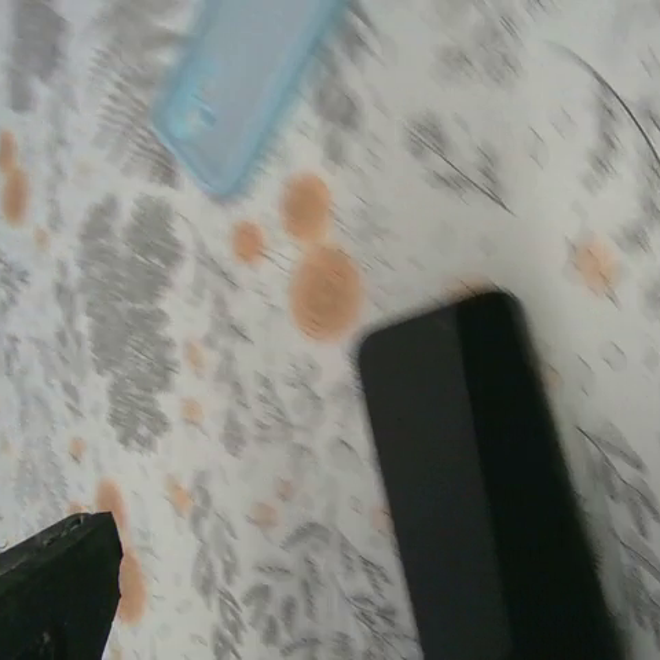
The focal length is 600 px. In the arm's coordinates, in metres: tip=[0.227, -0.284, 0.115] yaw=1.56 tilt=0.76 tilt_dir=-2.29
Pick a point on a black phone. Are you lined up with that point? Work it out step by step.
Black phone: at (487, 519)
Spot straight below the gripper: (609, 444)
Error right in the picture ≈ -0.032 m
Error up in the picture ≈ -0.024 m
Picture right, in the arm's axes = (cos(yaw), sin(yaw)) = (cos(1.56), sin(1.56)) = (0.011, 1.000)
Picture up, in the arm's axes = (-sin(yaw), cos(yaw)) = (-1.000, 0.011)
Move = error right × picture right + error up × picture up = -0.032 × (0.011, 1.000) + (-0.024) × (-1.000, 0.011) = (0.024, -0.032) m
New position = tip + move = (0.227, -0.284) + (0.024, -0.032) = (0.251, -0.316) m
Distance to move = √(0.024² + (-0.032)²) = 0.040 m
Lined up (within 0.02 m)? 0.040 ≥ 0.02, so no
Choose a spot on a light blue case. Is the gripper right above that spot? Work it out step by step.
Light blue case: at (227, 92)
Spot straight below the gripper: (609, 444)
Error right in the picture ≈ -0.179 m
Error up in the picture ≈ 0.157 m
Picture right, in the arm's axes = (cos(yaw), sin(yaw)) = (cos(1.56), sin(1.56)) = (0.011, 1.000)
Picture up, in the arm's axes = (-sin(yaw), cos(yaw)) = (-1.000, 0.011)
Move = error right × picture right + error up × picture up = -0.179 × (0.011, 1.000) + 0.157 × (-1.000, 0.011) = (-0.159, -0.177) m
New position = tip + move = (0.227, -0.284) + (-0.159, -0.177) = (0.068, -0.461) m
Distance to move = √((-0.159)² + (-0.177)²) = 0.238 m
Lined up (within 0.02 m)? 0.238 ≥ 0.02, so no
